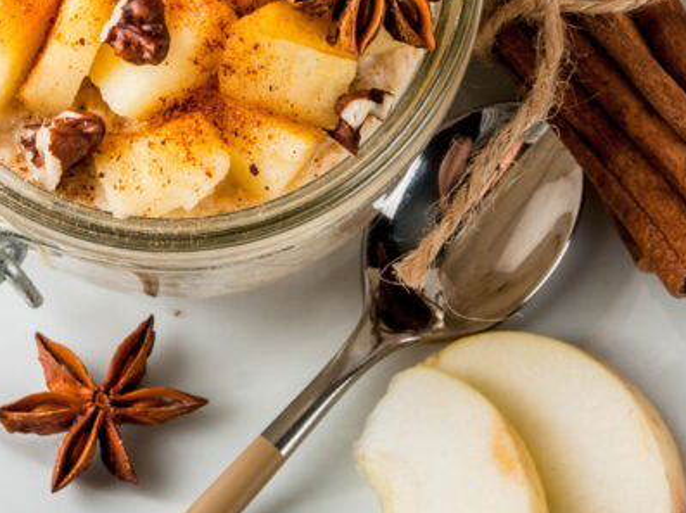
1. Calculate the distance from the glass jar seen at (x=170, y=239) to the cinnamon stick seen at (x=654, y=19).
The distance is about 3.9 inches.
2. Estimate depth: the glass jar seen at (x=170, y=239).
The camera is 9.9 inches from the glass jar seen at (x=170, y=239).
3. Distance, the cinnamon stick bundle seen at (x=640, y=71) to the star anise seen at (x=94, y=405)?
That's roughly 4.2 inches.
